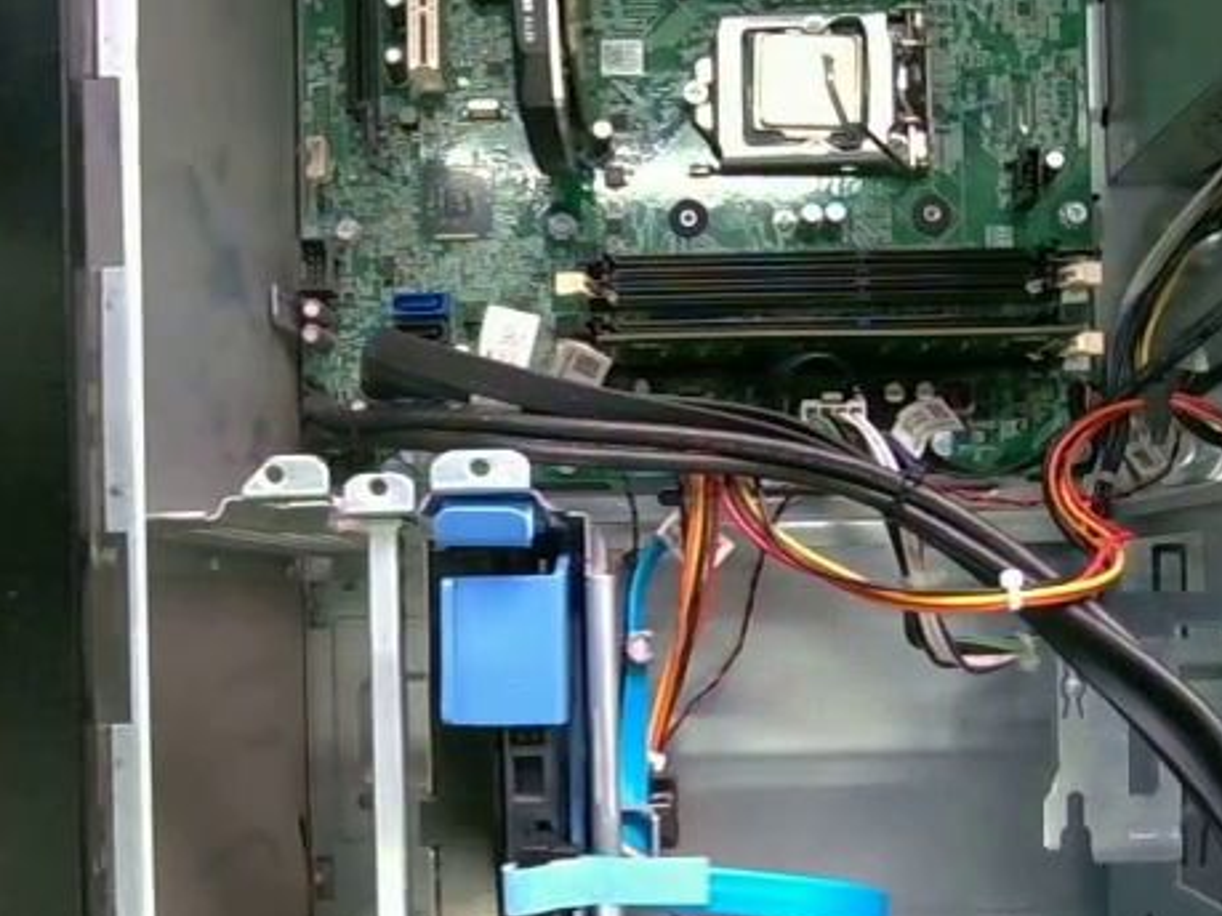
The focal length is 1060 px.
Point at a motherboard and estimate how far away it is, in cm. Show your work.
Location: (746, 177)
Opposite edges: (302, 210), (1092, 210)
Size in the image = 1092 − 302 = 790 px
Actual size ≈ 24.3 cm
Distance from the camera = focal length × actual size / size in the image = 1060 × 24.3 / 790 = 32.6 cm
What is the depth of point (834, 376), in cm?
30.4
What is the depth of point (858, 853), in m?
0.337
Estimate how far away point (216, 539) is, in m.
0.244
